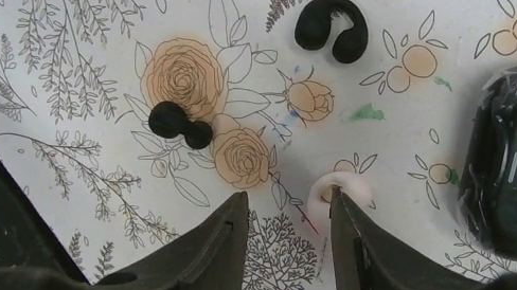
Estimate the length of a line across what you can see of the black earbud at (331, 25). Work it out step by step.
Real size ≈ 2.6 cm
Edges: (301, 14), (368, 40)
Apparent size = √((368 - 301)² + (40 - 14)²) = 72 px
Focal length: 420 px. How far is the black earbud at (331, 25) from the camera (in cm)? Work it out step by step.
Distance from the camera = focal length · real size / apparent size = 420 · 2.6 / 72 = 15.2 cm
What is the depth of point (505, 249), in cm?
13.5
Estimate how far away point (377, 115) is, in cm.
16.1
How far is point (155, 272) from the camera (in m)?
0.078
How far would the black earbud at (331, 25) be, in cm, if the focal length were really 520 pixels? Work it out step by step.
Distance from the camera = focal length · real size / apparent size = 520 · 2.6 / 72 = 18.8 cm
